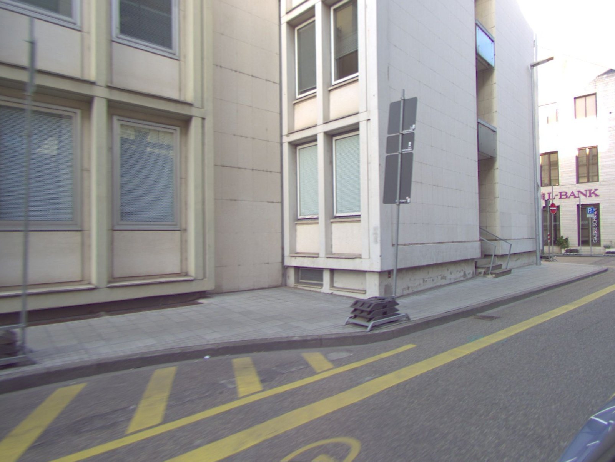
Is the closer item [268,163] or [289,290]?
[289,290]

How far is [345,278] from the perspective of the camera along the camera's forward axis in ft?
30.7

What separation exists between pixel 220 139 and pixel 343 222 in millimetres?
3611

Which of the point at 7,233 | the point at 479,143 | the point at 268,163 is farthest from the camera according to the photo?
the point at 479,143

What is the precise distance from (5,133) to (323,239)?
262 inches

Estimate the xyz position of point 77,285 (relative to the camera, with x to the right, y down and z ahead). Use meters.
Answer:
(-4.15, 0.95, 6.77)

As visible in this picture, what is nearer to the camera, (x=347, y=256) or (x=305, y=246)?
(x=347, y=256)

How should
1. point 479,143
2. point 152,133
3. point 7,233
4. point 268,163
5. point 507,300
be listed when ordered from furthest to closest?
point 479,143 → point 268,163 → point 507,300 → point 152,133 → point 7,233

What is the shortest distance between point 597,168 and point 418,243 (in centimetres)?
3189

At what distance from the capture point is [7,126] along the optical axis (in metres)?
6.50

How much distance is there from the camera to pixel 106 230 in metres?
7.49

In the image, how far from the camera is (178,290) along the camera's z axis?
26.4 feet

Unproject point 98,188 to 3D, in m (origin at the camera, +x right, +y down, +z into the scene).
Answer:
(-3.94, -0.76, 7.06)

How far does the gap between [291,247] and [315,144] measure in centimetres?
272

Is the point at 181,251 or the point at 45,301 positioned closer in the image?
the point at 45,301

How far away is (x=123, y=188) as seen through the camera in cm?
772

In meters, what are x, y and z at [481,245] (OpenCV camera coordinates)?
(6.48, 0.52, 14.49)

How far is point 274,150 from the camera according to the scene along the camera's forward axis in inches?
408

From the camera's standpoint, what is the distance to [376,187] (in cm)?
838

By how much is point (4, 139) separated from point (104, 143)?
1597 mm

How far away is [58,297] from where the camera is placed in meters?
6.61

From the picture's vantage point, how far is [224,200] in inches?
369

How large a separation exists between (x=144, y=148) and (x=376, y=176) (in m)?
5.05
